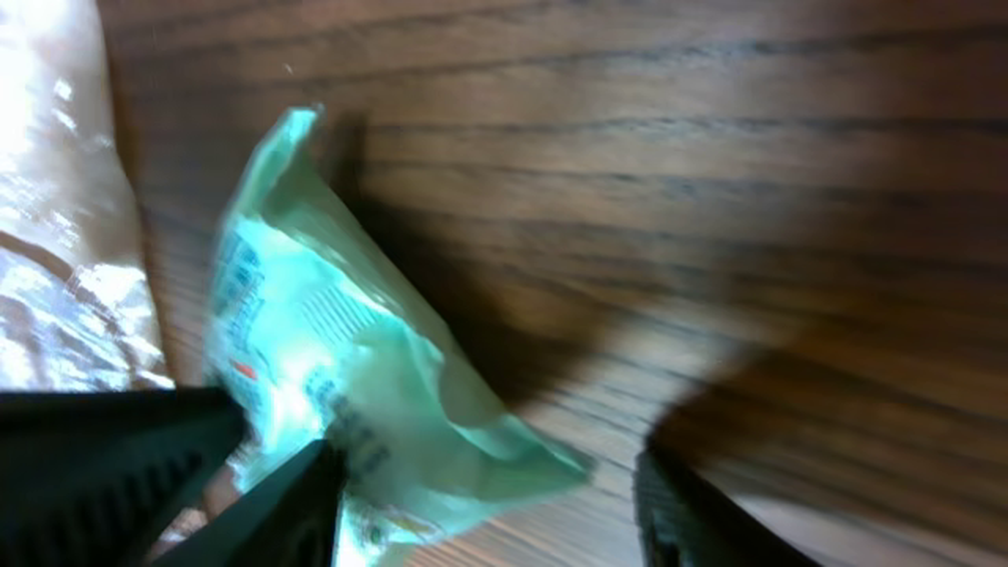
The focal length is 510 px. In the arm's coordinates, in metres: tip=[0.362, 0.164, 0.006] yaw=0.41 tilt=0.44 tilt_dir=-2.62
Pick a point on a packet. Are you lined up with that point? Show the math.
Packet: pixel (337, 359)
Where the gripper would land: (498, 468)
Gap right in the picture: about -0.026 m
Gap up in the picture: about 0.023 m
Picture right, in the arm's axes = (cos(yaw), sin(yaw)) = (cos(0.41), sin(0.41)) = (0.917, 0.399)
Picture up, in the arm's axes = (-sin(yaw), cos(yaw)) = (-0.399, 0.917)
Move = gap right * picture right + gap up * picture up = -0.026 * (0.917, 0.399) + 0.023 * (-0.399, 0.917) = (-0.033, 0.011) m
Target = tip + move = (0.362, 0.164) + (-0.033, 0.011) = (0.329, 0.175) m
Length of the move = sqrt((-0.033)^2 + 0.011^2) = 0.035 m
Lined up (within 0.02 m)? 0.035 >= 0.02, so no
